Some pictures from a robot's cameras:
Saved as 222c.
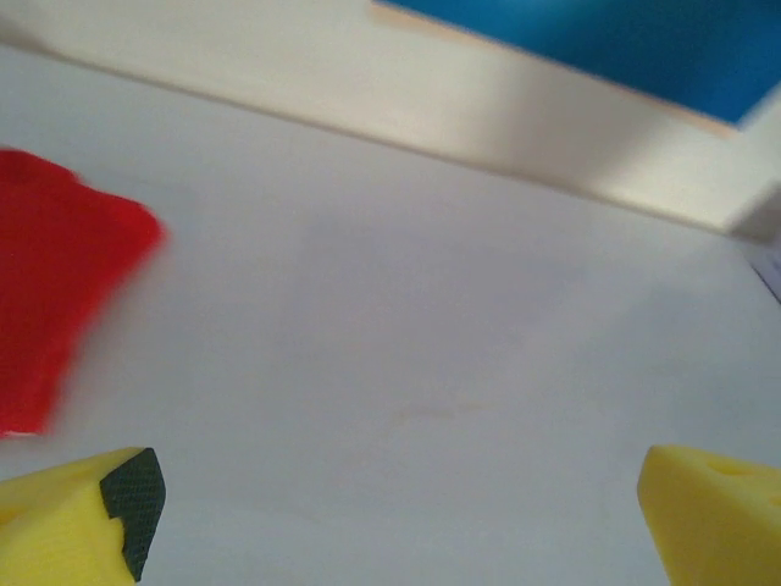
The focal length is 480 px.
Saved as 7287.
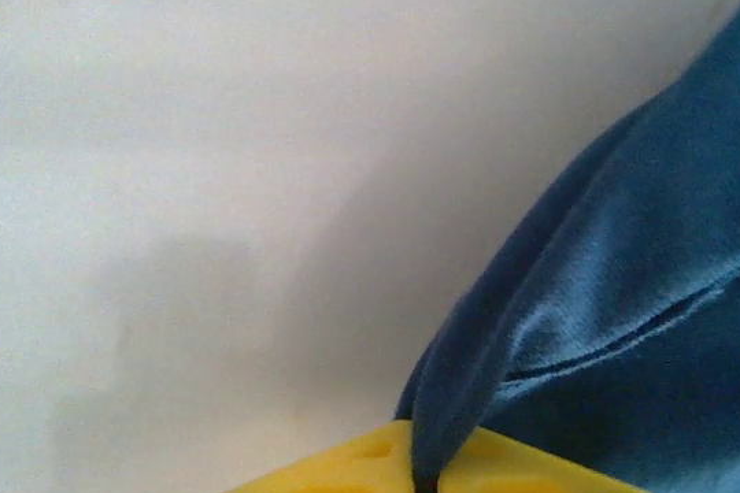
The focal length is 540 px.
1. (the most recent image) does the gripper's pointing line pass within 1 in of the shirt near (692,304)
nope
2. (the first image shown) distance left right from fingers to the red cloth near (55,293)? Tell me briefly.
It's 7.3 in left.
